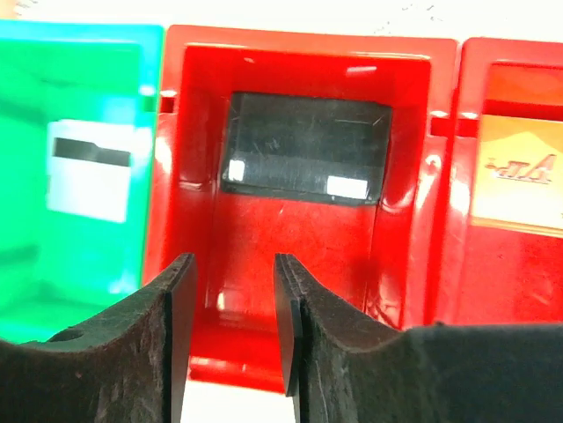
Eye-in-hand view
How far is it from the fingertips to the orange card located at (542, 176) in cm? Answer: roughly 16.8 cm
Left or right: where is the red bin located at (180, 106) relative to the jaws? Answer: left
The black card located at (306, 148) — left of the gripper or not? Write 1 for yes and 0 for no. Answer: 0
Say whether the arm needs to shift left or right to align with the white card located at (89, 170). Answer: left
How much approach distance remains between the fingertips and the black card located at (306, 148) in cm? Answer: roughly 8.9 cm
